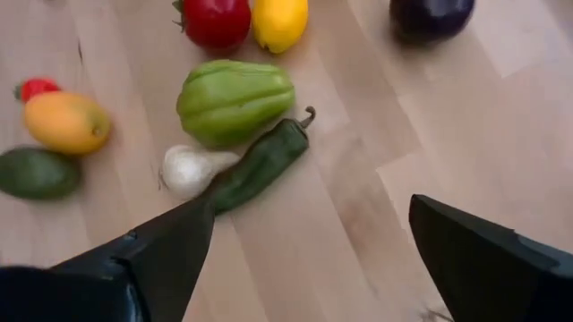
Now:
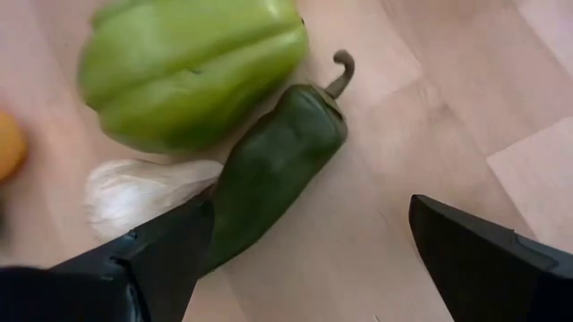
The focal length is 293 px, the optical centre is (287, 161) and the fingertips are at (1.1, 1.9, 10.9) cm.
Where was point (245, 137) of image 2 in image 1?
[257, 142]
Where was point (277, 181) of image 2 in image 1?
[272, 165]
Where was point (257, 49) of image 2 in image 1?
[270, 99]
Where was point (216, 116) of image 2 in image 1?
[244, 128]
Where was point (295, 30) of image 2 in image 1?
[289, 92]
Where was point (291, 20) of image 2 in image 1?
[288, 87]
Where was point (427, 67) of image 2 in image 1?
[353, 118]
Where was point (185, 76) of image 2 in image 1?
[235, 107]
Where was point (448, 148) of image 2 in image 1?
[358, 161]
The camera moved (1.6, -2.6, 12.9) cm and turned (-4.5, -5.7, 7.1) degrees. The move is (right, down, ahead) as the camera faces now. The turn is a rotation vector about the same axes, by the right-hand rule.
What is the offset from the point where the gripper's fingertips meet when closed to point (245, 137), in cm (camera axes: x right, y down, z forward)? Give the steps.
Match in image 1: (257, 142)
Lens distortion: small
Without the rotation = (257, 142) rotated by (4.5, 5.7, -7.1) degrees = (283, 121)
Parallax in x = 283 − 245 = 38 px
Pixels from centre = 283 − 287 = -4 px
Depth = (focal length × move right − pixels from centre × move ahead) / parallax = (293 × 1.6 − (-4) × 12.9) / 38 = (468.8 − (-51.6)) / 38 = 520.4 / 38 = 13.7 cm
Right of the camera = (x − centre x) × depth / focal length = (245 − 287) × 13.7 / 293 = -2.0 cm
Down from the camera = (y − centre y) × depth / focal length = (137 − 161) × 13.7 / 293 = -1.1 cm
Offset = (right, down, depth) − fingertips = (-2.0, -1.1, 13.7) − (1.1, 1.9, 10.9) = (-3.1, -3.0, 2.8) cm
Between the fingers? no
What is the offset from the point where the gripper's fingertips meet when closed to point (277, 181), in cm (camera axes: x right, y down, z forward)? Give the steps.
Match in image 1: (272, 165)
Lens distortion: small
Without the rotation = (272, 165) rotated by (4.5, 5.7, -7.1) degrees = (300, 142)
Parallax in y = 142 − 181 = -39 px
Pixels from centre = 142 − 161 = -19 px
Depth = (focal length × move down − pixels from centre × move ahead) / parallax = (293 × (-2.6) − (-19) × 12.9) / (-39) = (-761.8 − (-245.1)) / (-39) = -516.7 / (-39) = 13.2 cm
Right of the camera = (x − centre x) × depth / focal length = (277 − 287) × 13.2 / 293 = -0.5 cm
Down from the camera = (y − centre y) × depth / focal length = (181 − 161) × 13.2 / 293 = 0.9 cm
Offset = (right, down, depth) − fingertips = (-0.5, 0.9, 13.2) − (1.1, 1.9, 10.9) = (-1.6, -1.0, 2.3) cm
Between the fingers? no
